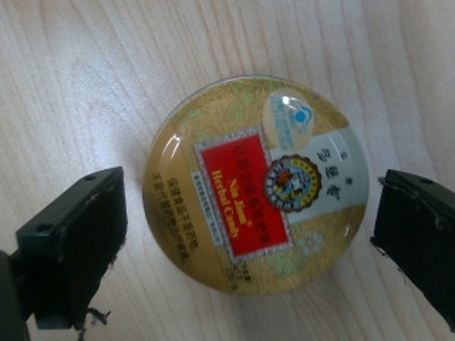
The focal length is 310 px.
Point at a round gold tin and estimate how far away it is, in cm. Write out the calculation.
Location: (258, 185)
Opposite edges: (144, 185), (367, 185)
Span in the image = 367 − 144 = 223 px
Real span ≈ 6.9 cm
Distance = focal length × real span ÷ span in the image = 310 × 6.9 ÷ 223 = 9.6 cm
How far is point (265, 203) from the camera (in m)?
0.096
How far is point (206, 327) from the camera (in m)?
0.133
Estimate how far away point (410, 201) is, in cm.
7.9
